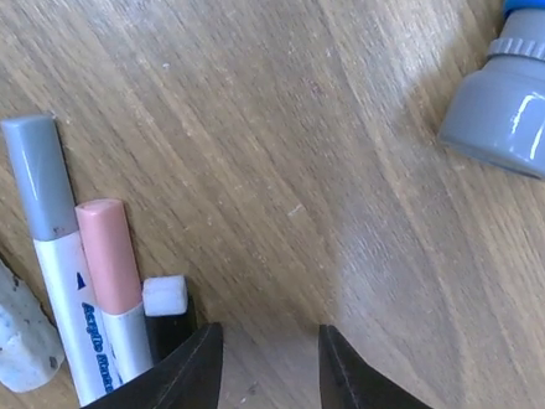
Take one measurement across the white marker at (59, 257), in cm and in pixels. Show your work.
True span ≈ 1.1 cm
Edges: (39, 263), (81, 252)
Span in the image = √((81 − 39)² + (263 − 252)²) = 43 px
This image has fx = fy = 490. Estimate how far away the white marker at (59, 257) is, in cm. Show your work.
Distance = focal length × true span ÷ span in the image = 490 × 1.1 ÷ 43 = 12.5 cm
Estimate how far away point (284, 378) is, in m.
0.162
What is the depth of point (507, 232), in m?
0.149
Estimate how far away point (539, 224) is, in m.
0.149
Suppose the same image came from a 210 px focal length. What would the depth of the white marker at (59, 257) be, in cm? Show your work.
Distance = focal length × true span ÷ span in the image = 210 × 1.1 ÷ 43 = 5.4 cm
